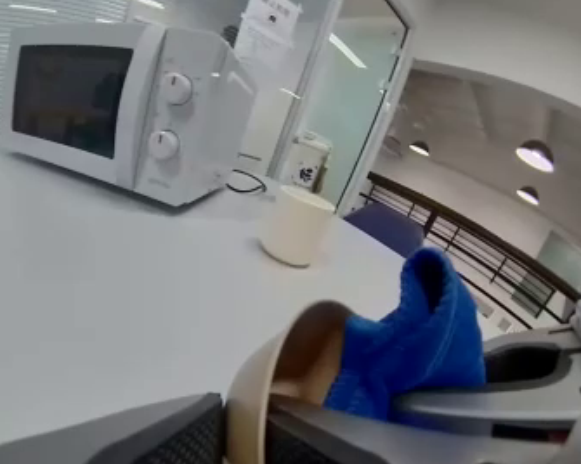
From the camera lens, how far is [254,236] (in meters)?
0.409

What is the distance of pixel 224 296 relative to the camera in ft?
0.779

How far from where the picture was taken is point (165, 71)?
290 mm

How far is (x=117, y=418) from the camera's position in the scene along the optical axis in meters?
0.057

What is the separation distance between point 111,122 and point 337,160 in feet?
6.771

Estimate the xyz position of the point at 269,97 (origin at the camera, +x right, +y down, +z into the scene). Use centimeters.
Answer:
(-9.5, -79.2, 149.2)

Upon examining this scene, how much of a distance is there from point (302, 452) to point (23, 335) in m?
0.174

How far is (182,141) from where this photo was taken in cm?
32.2

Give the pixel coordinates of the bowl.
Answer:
(278, 366)

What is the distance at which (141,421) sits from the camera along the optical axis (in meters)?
0.058

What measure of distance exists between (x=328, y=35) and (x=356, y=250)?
63.25 inches

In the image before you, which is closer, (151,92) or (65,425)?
(65,425)

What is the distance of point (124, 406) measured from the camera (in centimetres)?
10.3

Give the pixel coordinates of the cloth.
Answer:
[415, 336]

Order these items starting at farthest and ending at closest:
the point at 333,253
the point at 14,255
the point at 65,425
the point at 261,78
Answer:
1. the point at 261,78
2. the point at 333,253
3. the point at 14,255
4. the point at 65,425

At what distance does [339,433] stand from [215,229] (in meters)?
0.338

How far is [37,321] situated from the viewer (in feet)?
0.376

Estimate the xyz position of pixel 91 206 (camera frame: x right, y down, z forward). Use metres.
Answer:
(-0.258, -0.041, 0.282)

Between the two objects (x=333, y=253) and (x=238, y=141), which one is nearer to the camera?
(x=333, y=253)
